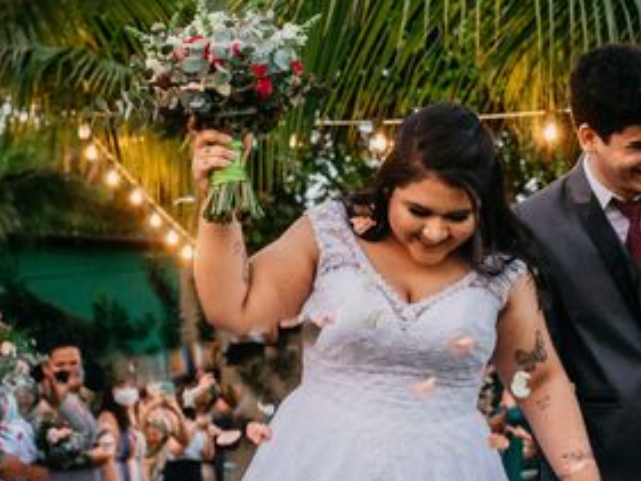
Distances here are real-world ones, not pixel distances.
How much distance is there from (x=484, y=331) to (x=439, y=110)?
635 mm

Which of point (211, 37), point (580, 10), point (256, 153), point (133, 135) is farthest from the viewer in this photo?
point (133, 135)

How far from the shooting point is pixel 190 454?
1783 centimetres

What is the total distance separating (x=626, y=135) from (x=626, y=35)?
4.55 meters

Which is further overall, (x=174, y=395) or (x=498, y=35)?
(x=174, y=395)

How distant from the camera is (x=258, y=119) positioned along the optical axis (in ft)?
16.3

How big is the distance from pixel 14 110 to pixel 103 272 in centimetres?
1043

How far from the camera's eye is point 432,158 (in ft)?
16.7

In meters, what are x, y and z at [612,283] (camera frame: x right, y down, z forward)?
(0.93, 0.14, 5.86)

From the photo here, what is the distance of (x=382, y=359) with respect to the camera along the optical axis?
5.10 meters

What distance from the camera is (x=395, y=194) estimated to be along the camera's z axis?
5.18 metres

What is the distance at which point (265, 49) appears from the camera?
4.91 meters

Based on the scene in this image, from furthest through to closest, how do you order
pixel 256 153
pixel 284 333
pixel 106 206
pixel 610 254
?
pixel 106 206
pixel 284 333
pixel 256 153
pixel 610 254

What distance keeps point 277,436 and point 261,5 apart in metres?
5.54

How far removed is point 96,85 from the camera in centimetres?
1632

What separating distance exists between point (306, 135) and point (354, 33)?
1.04m

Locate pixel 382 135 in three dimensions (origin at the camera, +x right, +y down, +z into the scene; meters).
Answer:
(0.39, -0.67, 11.78)

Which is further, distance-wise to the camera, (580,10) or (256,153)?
(256,153)

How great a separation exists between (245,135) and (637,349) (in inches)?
63.4

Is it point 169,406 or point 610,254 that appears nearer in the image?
point 610,254

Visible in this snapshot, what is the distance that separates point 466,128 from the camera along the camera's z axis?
16.8 ft

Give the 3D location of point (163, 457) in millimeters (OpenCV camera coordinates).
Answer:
(-1469, 2027, 17454)

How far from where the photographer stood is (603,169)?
588cm
